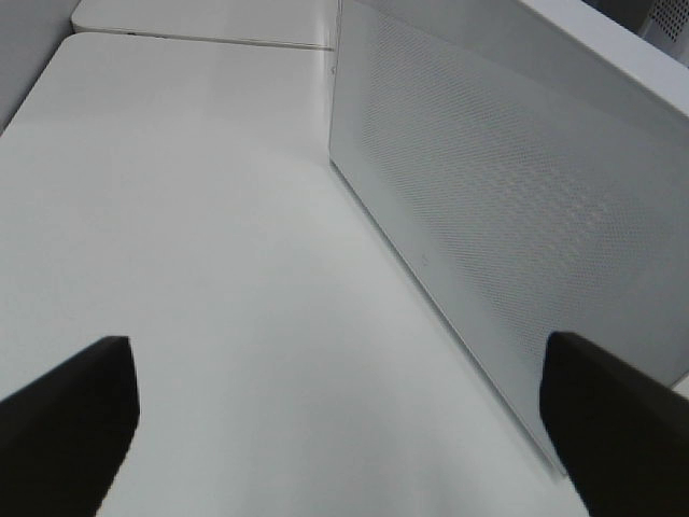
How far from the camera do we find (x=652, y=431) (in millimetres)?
84

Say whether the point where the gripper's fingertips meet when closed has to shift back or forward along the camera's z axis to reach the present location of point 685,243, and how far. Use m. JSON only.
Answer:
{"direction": "forward", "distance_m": 0.094}

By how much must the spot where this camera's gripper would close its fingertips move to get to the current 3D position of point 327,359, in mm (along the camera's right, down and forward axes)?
(-10, 55, 249)

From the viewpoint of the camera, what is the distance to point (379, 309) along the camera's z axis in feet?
1.314

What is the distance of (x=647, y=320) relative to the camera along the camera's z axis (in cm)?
24.2

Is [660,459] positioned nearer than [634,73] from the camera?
Yes

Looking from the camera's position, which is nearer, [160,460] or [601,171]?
[601,171]

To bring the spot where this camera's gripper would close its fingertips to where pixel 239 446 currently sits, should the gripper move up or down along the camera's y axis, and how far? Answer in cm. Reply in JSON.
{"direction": "down", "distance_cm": 9.7}

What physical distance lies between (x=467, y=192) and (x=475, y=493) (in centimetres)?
18.1

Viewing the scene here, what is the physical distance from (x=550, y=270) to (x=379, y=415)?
0.474ft

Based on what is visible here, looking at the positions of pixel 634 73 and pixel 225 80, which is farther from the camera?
pixel 225 80

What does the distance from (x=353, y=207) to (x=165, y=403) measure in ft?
0.730

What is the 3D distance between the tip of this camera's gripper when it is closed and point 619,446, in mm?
56

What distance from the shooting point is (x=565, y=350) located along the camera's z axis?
110 mm

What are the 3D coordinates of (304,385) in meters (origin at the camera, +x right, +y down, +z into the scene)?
(-0.026, 0.100, 0.356)

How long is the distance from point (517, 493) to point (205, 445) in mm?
190

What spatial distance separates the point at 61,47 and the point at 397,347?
50.7cm

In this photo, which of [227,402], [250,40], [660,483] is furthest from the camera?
[250,40]

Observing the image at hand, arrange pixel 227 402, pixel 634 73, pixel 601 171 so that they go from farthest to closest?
pixel 227 402
pixel 601 171
pixel 634 73

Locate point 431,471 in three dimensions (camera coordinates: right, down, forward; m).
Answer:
(0.054, 0.144, 0.326)

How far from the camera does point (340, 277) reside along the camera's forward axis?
419 mm

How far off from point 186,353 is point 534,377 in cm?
22.7

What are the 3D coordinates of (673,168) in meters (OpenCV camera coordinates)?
(0.130, -0.026, 0.211)

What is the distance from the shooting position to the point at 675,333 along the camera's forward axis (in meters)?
0.231

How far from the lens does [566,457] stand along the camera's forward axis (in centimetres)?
11.1

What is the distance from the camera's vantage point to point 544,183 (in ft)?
0.894

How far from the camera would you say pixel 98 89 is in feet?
1.820
